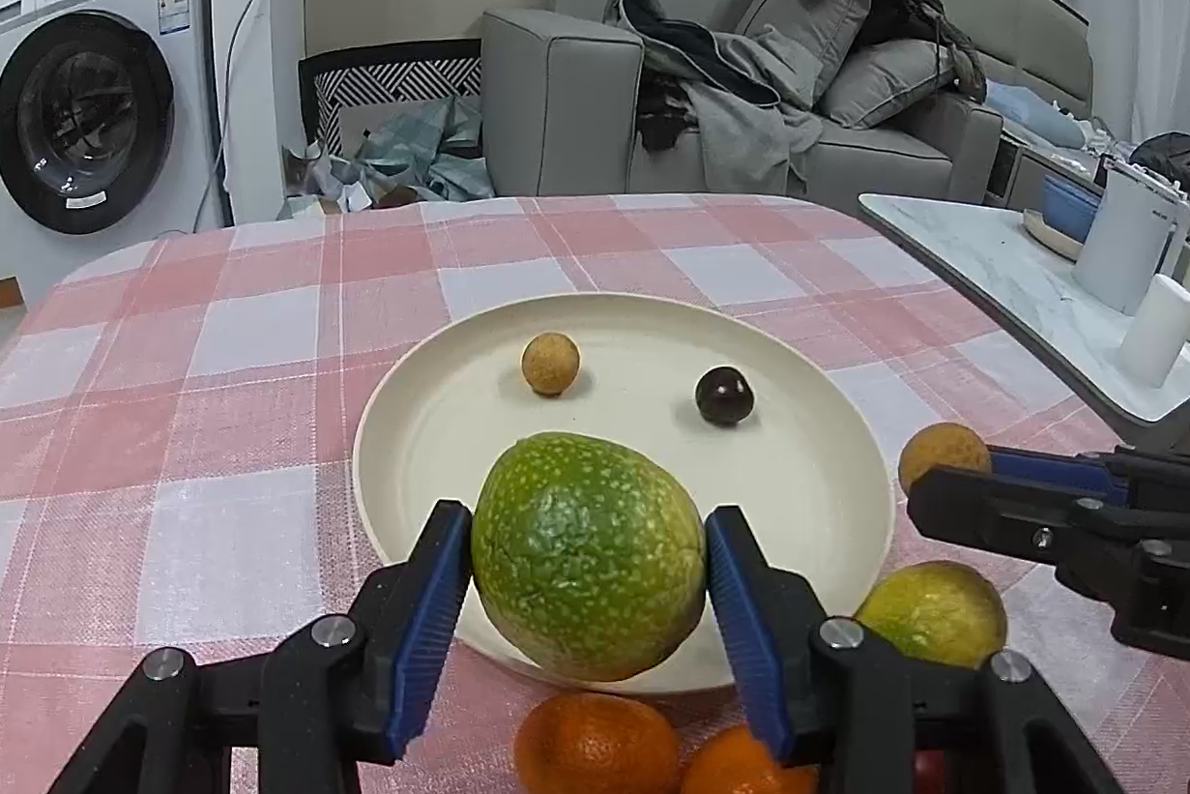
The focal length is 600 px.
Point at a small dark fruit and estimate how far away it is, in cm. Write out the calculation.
Position in the image: (724, 396)
Edges: (707, 372), (739, 421)
Size in pixels = √((739 - 707)² + (421 - 372)²) = 59 px
True size ≈ 2.5 cm
Distance from the camera = focal length · true size / size in pixels = 600 · 2.5 / 59 = 25.4 cm
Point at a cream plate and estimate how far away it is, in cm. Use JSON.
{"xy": [804, 470], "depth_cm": 23.1}
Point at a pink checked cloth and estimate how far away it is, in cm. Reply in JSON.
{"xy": [144, 479], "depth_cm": 19.4}
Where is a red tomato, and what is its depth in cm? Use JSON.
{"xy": [928, 762], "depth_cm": 11.2}
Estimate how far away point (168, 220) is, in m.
0.99
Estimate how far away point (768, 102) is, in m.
1.14
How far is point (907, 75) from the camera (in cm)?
130.0
